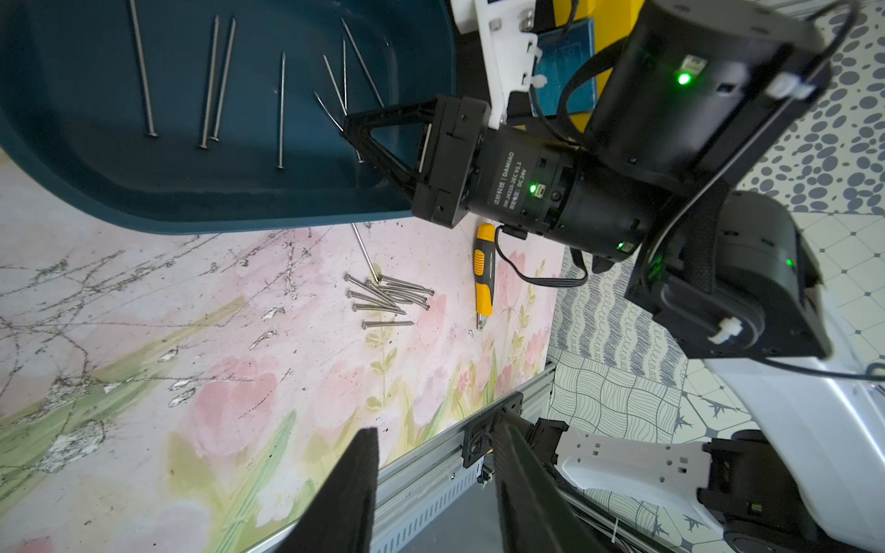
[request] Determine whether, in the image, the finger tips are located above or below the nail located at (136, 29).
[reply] The finger tips appear below the nail located at (136, 29) in the image.
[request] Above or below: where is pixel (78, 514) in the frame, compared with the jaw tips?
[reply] In the frame, pixel (78, 514) is below the jaw tips.
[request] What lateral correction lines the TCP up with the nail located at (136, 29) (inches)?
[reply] Lining my fingers up with the nail located at (136, 29) takes a sideways move of 6.2 inches to the left.
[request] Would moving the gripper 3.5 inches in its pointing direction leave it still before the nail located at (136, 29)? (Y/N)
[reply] Y
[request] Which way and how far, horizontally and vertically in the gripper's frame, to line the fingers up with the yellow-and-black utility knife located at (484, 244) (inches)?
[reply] Aligning the claw with the yellow-and-black utility knife located at (484, 244) in the tool frame takes 2.6 inches to the right and 3.0 inches down.
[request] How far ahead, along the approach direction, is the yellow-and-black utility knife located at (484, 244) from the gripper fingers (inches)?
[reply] Moving straight along its axis, the tool tip reaches the level of the yellow-and-black utility knife located at (484, 244) after 13.1 inches.
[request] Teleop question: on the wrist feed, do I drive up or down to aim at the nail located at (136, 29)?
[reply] To point straight at the nail located at (136, 29), the robot's hand shifts in its camera picture up.
